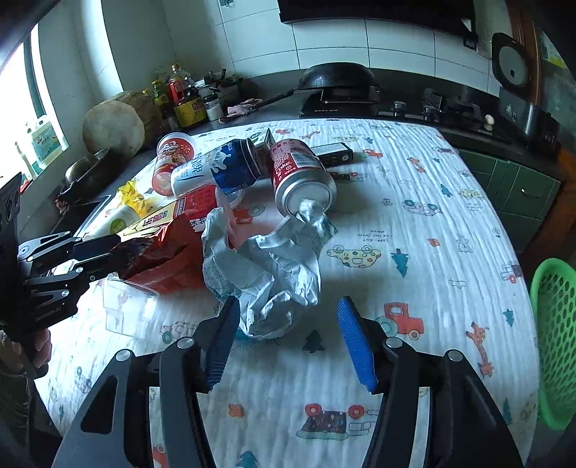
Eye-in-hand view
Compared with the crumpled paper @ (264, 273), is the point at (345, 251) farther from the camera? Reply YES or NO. YES.
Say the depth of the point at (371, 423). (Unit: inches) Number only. 4.2
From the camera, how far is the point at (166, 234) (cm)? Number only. 16.3
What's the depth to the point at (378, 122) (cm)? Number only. 44.3
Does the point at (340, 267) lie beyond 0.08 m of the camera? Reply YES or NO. YES.
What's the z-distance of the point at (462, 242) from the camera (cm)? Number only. 18.9
